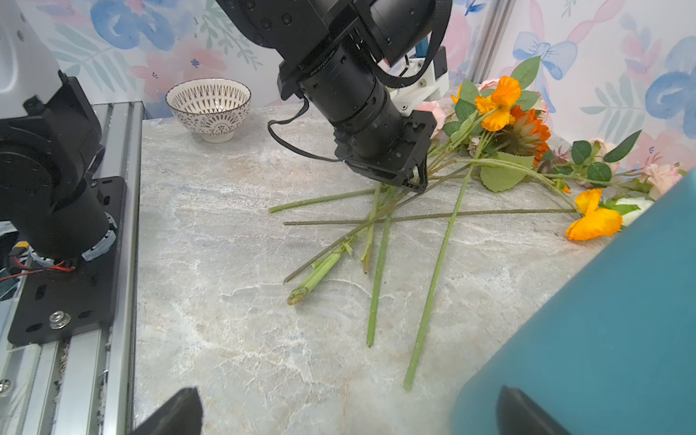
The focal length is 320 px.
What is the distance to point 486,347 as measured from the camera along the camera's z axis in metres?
0.288

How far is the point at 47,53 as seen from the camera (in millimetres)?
235

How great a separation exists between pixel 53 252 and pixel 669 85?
0.801m

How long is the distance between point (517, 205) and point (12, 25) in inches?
20.39

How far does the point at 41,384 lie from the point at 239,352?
0.471 feet

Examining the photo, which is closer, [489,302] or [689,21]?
[489,302]

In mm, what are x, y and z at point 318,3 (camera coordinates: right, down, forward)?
(-20, -141, 226)

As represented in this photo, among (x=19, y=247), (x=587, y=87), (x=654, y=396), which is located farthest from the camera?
(x=587, y=87)

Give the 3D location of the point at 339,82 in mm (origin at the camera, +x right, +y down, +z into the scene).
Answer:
(-7, -97, 246)

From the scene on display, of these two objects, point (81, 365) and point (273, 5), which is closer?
point (273, 5)

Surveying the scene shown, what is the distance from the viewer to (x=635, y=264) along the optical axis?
114 mm

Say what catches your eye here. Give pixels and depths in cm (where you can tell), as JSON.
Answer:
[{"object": "blue vase", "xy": [654, 334], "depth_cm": 10.5}, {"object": "patterned bowl", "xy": [208, 108]}]

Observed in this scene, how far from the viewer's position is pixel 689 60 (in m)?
0.453

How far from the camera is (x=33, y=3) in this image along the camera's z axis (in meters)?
0.430

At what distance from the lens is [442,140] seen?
1.751 feet

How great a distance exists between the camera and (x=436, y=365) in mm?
272

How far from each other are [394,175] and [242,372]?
210 millimetres

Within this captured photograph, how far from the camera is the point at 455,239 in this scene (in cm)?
38.2
